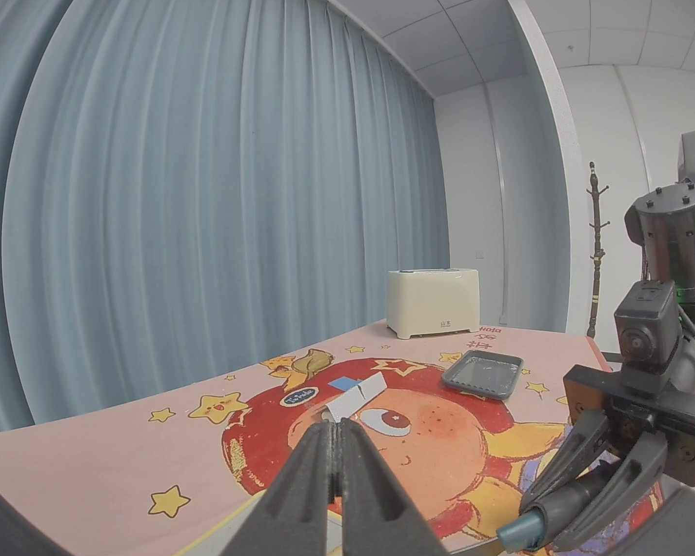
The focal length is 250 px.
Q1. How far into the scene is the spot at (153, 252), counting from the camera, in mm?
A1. about 674 mm

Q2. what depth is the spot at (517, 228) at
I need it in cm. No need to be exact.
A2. about 231 cm

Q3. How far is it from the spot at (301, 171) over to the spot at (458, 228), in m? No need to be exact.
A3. about 2.10 m

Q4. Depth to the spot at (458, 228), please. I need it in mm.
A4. about 2670 mm

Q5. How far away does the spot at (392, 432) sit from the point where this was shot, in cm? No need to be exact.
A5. about 26 cm

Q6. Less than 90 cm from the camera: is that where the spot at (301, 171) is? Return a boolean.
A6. false

